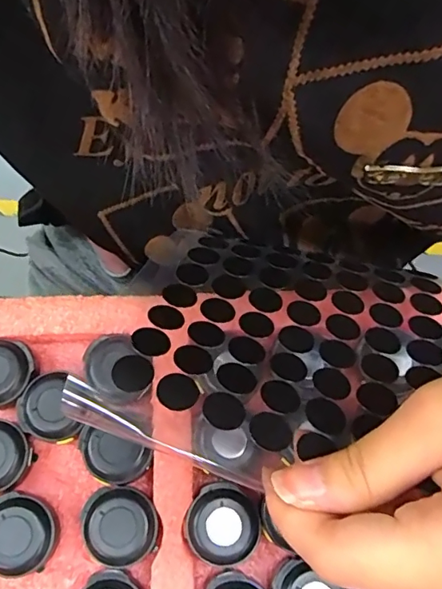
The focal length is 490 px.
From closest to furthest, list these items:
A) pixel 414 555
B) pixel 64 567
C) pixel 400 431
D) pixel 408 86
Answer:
pixel 414 555, pixel 400 431, pixel 408 86, pixel 64 567

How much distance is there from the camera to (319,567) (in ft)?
0.39

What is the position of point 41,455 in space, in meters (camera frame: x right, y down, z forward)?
(-0.077, 0.069, 0.202)

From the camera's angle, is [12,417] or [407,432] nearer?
[407,432]

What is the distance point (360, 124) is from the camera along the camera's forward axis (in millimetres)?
176

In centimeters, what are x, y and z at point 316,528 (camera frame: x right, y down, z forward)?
(2.5, 6.1, 12.5)

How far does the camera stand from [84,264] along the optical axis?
40.4 cm

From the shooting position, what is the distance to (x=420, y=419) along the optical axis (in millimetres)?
125

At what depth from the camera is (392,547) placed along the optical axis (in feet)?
0.36

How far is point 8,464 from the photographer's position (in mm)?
190

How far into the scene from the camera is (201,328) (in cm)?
18.1

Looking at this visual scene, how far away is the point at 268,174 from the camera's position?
247 millimetres

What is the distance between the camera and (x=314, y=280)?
21.3 cm

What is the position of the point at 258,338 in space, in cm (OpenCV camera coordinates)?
(1.4, 1.7, 18.5)

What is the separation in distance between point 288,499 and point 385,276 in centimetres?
12.6

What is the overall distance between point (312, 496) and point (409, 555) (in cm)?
3.1

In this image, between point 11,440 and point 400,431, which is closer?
point 400,431

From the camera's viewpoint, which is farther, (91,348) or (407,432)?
(91,348)

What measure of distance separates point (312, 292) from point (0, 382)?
0.447 ft

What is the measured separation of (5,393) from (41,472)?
37 mm

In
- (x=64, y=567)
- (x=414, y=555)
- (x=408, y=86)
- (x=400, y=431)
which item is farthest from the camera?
(x=64, y=567)

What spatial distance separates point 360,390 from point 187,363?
0.06m

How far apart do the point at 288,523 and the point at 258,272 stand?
107mm
